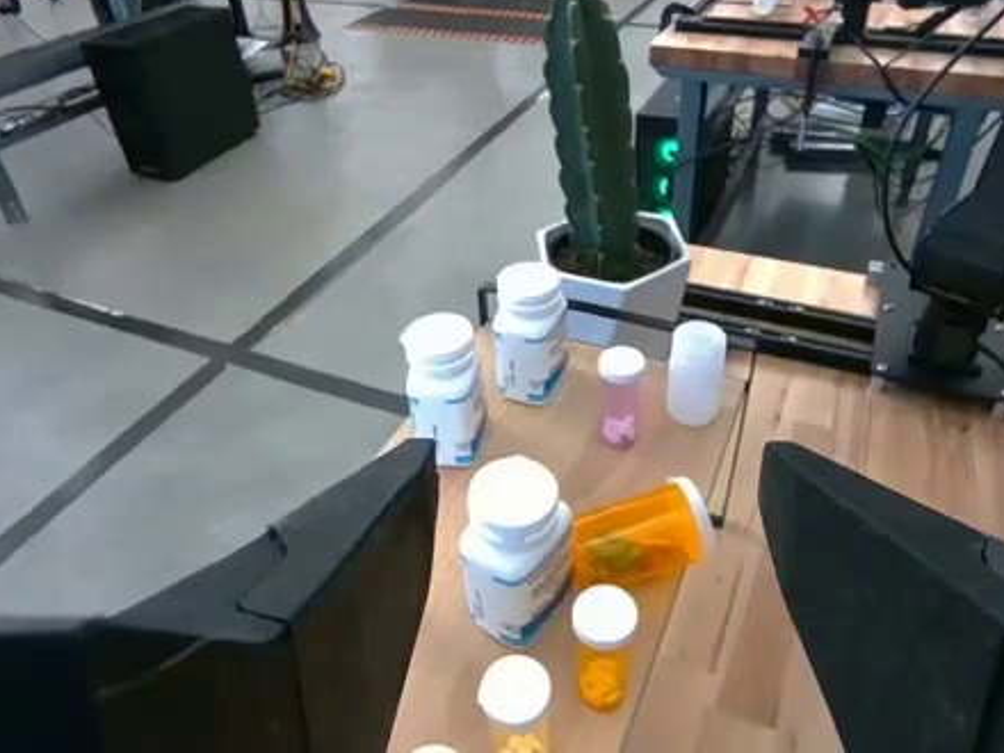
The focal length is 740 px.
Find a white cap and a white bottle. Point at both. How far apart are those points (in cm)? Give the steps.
White cap: pixel (514, 692), depth ≈ 27.4 cm
White bottle: pixel (521, 516), depth ≈ 31.2 cm
Offset in the image plane ≈ 5.7 cm
Depth offset = 31.2 − 27.4 = 3.8 cm
Total distance = √(offset in the image plane² + depth offset²) = √(5.7² + 3.8²) = 6.9 cm
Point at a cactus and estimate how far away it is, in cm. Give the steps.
Pixel: (585, 71)
Opposite edges: (555, 134), (630, 125)
Size in the image = √((630 − 555)² + (134 − 125)²) = 76 px
Physical size ≈ 6.2 cm
Depth = focal length × physical size ÷ size in the image = 740 × 6.2 ÷ 76 = 60.4 cm
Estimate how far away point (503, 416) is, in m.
0.482
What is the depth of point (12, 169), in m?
3.243
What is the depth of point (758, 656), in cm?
50.1
